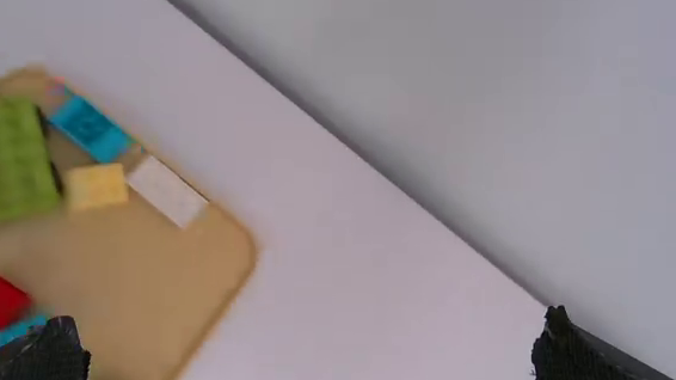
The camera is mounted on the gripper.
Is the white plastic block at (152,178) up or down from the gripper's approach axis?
Go down.
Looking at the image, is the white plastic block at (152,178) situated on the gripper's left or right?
Left, that's it.
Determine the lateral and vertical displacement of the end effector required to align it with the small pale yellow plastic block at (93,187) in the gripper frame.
It's 16.8 centimetres left and 9.7 centimetres down.
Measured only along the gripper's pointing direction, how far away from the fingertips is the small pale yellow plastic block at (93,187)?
Close to 25.8 centimetres.
